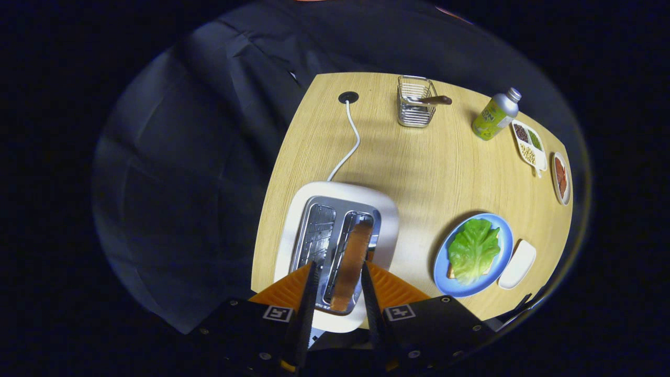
Guess how far the table at pixel 419,173 is from the lens.
around 32.3 cm
Give me the direct distance from the white toaster at pixel 387,220 to the table at pixel 419,173.
around 20.9 cm
Roughly how far is the spot at 426,234 from the round dark grommet at pixel 348,97 in the actual scene?
around 43.7 cm
Camera-to-brown-handled utensil at pixel 434,99 range?
around 20.0 cm
Which of the round dark grommet at pixel 348,97 and the white toaster at pixel 387,220 is at the greater distance from the camera?
the round dark grommet
Is the spot at 317,322 in excess of 8 cm from the lens?
yep
I need to know: is the spot at 426,234 nearer the camera than the spot at 316,173 is?
yep
